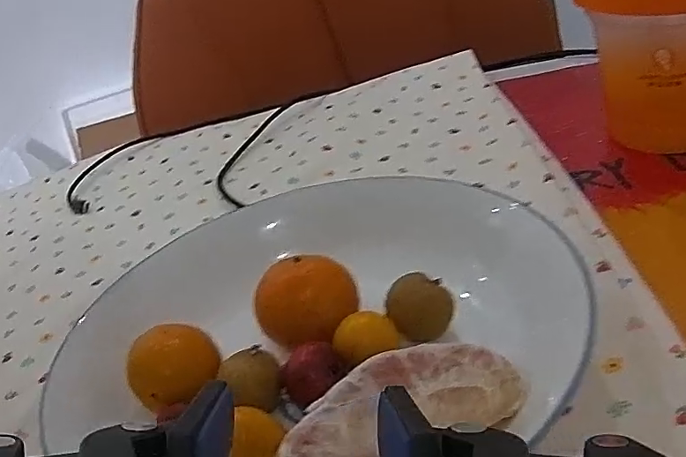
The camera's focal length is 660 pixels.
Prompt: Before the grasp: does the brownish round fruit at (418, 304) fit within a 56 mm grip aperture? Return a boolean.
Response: True

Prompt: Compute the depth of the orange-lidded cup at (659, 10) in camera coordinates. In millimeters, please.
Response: 296 mm

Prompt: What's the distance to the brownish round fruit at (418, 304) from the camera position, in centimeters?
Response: 24.6 cm

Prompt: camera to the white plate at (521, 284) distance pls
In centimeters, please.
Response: 24.3 cm

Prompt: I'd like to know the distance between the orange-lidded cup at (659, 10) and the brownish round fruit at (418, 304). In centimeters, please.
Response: 21.0 cm

